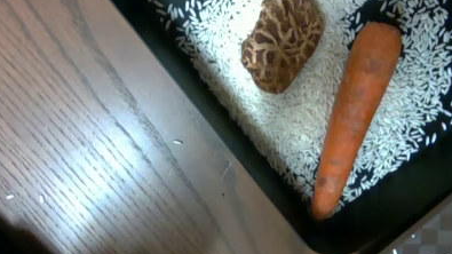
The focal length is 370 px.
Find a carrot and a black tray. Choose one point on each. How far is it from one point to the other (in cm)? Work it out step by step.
Carrot: pixel (375, 48), depth ≈ 22.1 cm
Black tray: pixel (373, 219), depth ≈ 26.2 cm
Difference in the image plane ≈ 11.0 cm
Depth difference = 26.2 - 22.1 = 4.1 cm
Total distance = √(difference in the image plane² + depth difference²) = √(11.0² + 4.1²) = 11.7 cm
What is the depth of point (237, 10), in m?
0.240
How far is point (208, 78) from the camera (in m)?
0.250
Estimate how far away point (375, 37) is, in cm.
22.0
